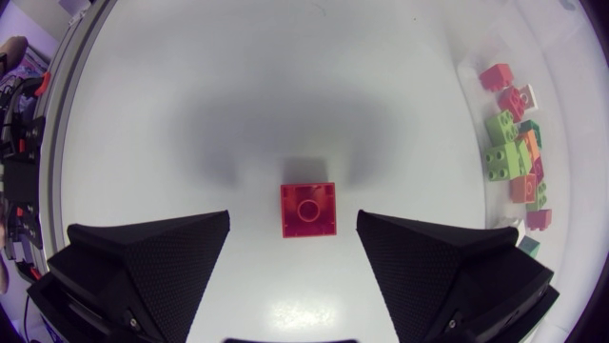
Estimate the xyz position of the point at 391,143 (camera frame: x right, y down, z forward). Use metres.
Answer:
(0.072, -0.013, 0.152)

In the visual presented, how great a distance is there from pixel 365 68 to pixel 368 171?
85mm

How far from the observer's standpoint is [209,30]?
0.17m

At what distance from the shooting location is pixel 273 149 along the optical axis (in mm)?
150

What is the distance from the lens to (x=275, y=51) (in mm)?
161

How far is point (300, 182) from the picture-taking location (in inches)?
5.82

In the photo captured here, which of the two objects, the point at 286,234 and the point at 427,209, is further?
the point at 427,209

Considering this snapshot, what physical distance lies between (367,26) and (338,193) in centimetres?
15.5

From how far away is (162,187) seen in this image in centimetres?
14.6

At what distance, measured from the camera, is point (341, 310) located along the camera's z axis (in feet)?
0.44

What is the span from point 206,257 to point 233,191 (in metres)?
0.07

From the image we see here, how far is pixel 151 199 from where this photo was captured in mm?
144

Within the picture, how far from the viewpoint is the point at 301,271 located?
0.458 ft

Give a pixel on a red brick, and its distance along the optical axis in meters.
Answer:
(308,210), 0.129 meters

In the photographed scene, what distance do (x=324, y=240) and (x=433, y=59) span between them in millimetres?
193

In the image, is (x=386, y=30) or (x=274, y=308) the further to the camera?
(x=386, y=30)

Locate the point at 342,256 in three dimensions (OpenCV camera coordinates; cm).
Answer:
(3.3, 6.8, 14.1)

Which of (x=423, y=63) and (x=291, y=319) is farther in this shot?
(x=423, y=63)
